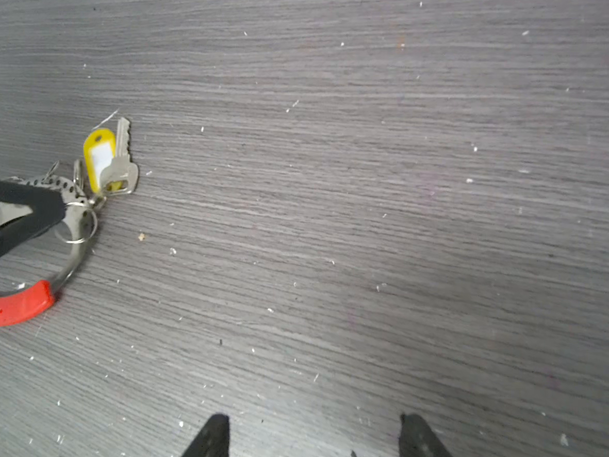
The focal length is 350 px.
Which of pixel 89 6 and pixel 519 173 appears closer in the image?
pixel 519 173

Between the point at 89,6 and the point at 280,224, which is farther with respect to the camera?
the point at 89,6

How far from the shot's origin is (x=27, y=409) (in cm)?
20.8

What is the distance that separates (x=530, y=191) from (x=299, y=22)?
0.154 m

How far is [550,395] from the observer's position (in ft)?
0.406

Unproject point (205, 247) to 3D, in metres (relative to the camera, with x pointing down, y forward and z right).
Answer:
(0.010, 0.192, -0.054)

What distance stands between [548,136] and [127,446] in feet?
0.798

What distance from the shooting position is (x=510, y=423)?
0.414 ft

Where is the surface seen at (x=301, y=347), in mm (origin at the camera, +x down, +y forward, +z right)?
(52, 160, -1)

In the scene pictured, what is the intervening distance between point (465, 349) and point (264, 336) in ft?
0.294

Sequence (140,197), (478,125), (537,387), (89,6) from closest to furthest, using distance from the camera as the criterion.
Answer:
(537,387) → (478,125) → (140,197) → (89,6)

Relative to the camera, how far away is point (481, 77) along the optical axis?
0.161 metres

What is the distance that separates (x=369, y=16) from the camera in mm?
191

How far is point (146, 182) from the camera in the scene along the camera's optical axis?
21.8 centimetres

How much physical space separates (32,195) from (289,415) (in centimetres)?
18.0

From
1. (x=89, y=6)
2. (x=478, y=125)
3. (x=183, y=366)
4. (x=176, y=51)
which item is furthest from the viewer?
(x=89, y=6)

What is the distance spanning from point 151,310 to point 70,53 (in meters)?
0.212

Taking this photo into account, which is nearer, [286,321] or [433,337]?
[433,337]

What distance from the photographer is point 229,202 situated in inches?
7.61

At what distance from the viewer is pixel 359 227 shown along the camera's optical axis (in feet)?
0.540

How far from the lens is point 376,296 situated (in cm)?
15.4

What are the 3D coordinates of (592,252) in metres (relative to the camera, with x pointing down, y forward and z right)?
(0.009, 0.130, 0.112)

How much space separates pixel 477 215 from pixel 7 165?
0.325 metres
